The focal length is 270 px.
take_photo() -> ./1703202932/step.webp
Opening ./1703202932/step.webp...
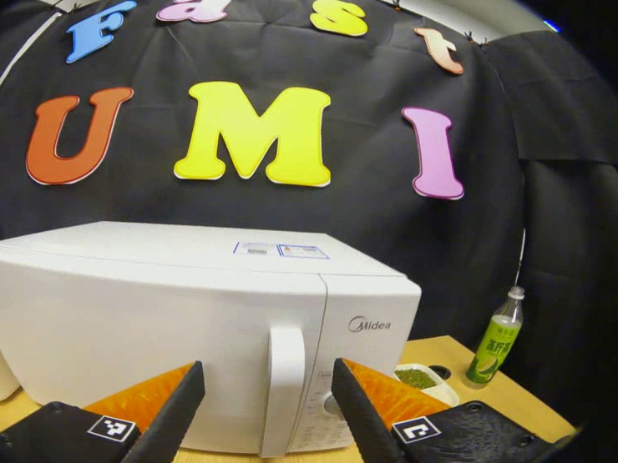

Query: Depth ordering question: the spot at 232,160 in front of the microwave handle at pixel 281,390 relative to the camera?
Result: no
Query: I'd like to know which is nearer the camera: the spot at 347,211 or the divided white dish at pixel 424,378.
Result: the divided white dish at pixel 424,378
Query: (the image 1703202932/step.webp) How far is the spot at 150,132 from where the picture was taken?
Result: ~19.8 inches
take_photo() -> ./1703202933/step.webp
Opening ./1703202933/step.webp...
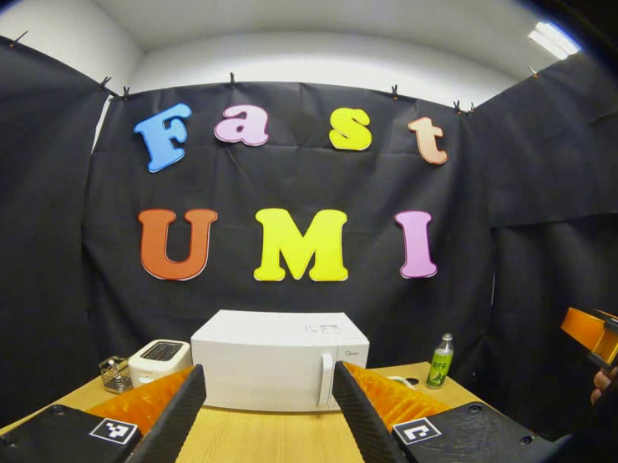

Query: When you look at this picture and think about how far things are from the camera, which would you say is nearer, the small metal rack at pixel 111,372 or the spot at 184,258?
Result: the small metal rack at pixel 111,372
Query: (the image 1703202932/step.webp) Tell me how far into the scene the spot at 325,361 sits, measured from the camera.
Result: ~6.6 inches
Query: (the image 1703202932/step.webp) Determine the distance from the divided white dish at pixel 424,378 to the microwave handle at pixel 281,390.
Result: ~14.4 inches
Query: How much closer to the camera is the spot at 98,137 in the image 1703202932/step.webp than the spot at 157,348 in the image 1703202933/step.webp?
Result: 4.7 inches
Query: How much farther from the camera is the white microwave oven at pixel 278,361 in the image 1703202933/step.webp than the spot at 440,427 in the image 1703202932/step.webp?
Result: 18.3 inches
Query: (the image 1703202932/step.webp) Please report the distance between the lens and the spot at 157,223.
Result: ~20.4 inches
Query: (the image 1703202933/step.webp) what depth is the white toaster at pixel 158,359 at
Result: ~20.2 inches
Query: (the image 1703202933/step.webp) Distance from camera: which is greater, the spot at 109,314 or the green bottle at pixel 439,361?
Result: the spot at 109,314
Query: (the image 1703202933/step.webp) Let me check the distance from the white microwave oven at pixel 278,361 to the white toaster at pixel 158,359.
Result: ~12.0 inches
